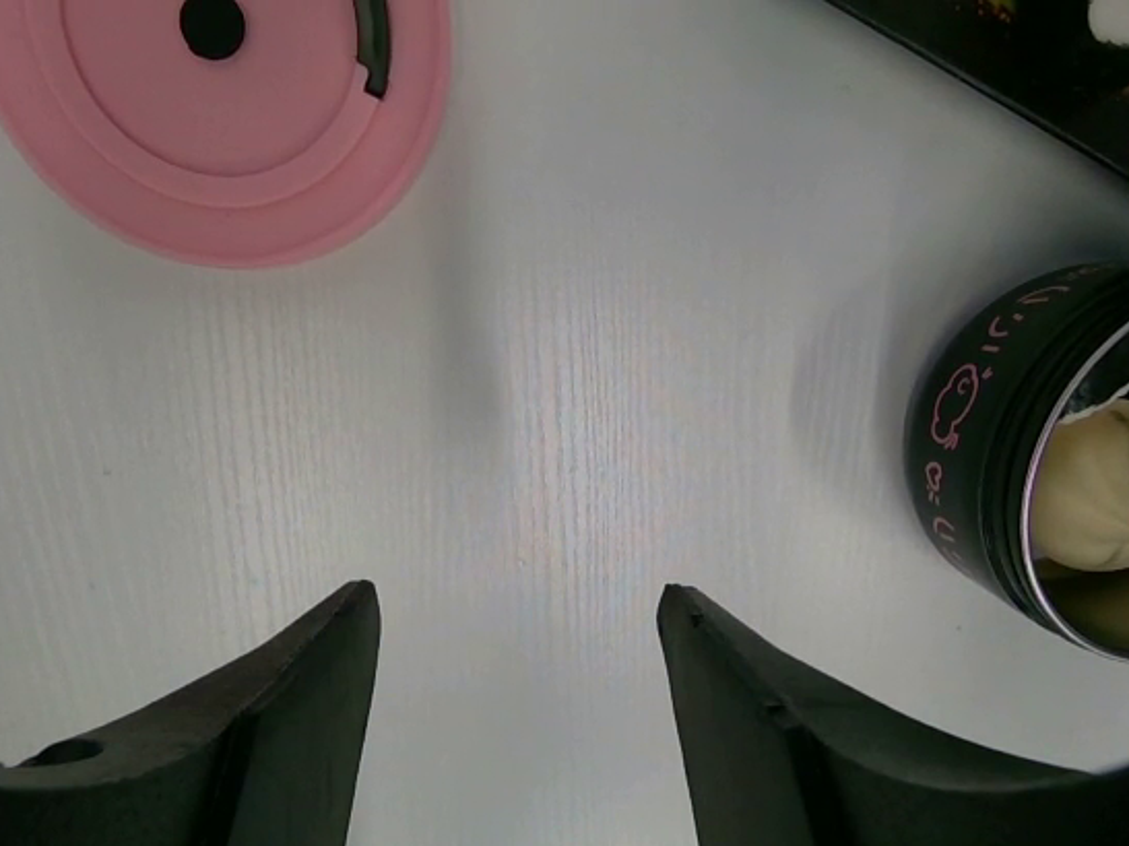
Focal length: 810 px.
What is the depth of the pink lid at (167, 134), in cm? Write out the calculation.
Actual span ≈ 11.0 cm
Edges: (11, 134), (436, 134)
Span in the image = 436 - 11 = 425 px
Distance = focal length * actual span / span in the image = 810 * 11.0 / 425 = 21.0 cm
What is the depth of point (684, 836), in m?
0.322
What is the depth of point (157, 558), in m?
0.262
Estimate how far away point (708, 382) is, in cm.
26.7
